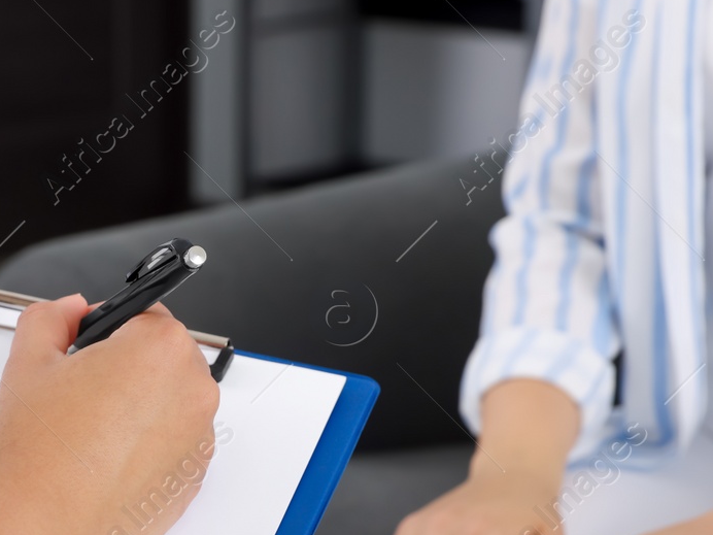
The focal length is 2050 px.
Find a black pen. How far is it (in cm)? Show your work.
Position in the image: (145, 293)
Edge pixels: (68, 347), (205, 254)
Size in pixels = √((205 - 68)² + (347 - 254)²) = 166 px
Actual size ≈ 6.9 cm
Depth = focal length · actual size / size in pixels = 2050 · 6.9 / 166 = 85.2 cm
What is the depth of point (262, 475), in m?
0.856
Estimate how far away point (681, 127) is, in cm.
123.1
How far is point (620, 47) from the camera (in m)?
1.274
